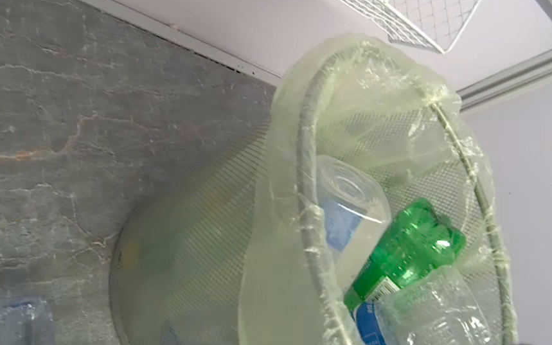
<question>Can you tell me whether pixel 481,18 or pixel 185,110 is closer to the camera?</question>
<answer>pixel 185,110</answer>
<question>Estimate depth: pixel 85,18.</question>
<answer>482 millimetres</answer>
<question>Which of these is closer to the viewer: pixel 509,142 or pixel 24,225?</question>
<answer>pixel 24,225</answer>
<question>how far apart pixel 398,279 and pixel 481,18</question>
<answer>448 millimetres</answer>
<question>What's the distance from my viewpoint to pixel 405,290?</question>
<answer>374 millimetres</answer>
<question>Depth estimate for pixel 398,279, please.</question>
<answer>391 millimetres</answer>
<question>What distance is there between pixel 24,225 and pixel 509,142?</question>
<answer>753 millimetres</answer>
